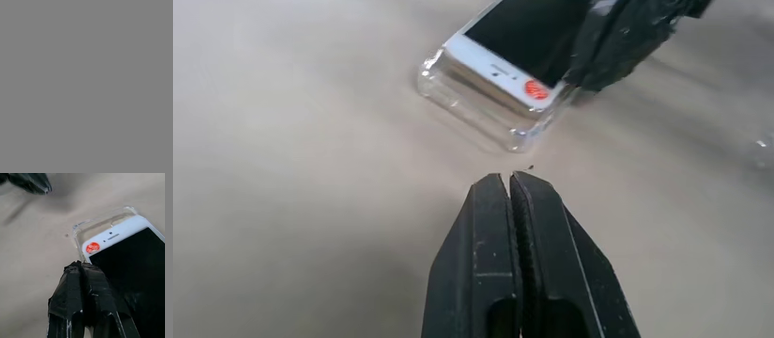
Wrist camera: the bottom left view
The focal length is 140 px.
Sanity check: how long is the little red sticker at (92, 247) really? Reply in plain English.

I'd guess 1.2 cm.

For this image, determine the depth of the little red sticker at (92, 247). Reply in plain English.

12.3 cm from the camera.

